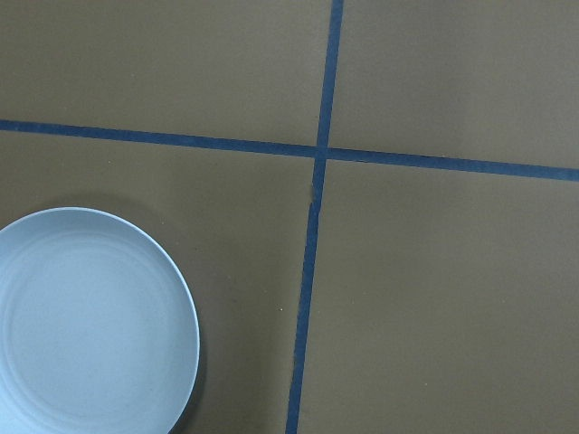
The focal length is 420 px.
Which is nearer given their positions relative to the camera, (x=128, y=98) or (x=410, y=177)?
(x=410, y=177)

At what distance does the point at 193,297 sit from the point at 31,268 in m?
0.152

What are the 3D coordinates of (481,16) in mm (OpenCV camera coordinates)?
(167, -174, 364)

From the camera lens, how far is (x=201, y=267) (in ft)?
1.249

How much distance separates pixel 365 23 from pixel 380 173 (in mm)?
134

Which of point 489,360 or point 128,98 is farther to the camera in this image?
point 128,98

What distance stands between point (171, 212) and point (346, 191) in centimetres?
16.1

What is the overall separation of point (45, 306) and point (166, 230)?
0.437 feet

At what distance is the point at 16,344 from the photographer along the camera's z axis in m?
0.388

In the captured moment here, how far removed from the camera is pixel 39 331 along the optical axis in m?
0.387

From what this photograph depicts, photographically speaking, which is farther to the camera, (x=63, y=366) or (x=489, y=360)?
(x=63, y=366)

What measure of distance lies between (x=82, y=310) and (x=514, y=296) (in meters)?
0.383

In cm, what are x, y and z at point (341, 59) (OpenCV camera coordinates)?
(4.5, -14.0, 37.3)

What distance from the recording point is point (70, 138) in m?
0.394

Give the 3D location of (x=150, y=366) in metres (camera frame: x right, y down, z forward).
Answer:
(-0.126, 0.136, 0.376)

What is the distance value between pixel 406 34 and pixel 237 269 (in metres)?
0.257

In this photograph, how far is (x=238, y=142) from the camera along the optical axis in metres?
0.379

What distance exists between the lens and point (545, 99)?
358mm

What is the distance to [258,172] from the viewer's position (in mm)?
378

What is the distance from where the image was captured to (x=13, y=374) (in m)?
0.386

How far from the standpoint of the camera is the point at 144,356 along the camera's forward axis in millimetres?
377
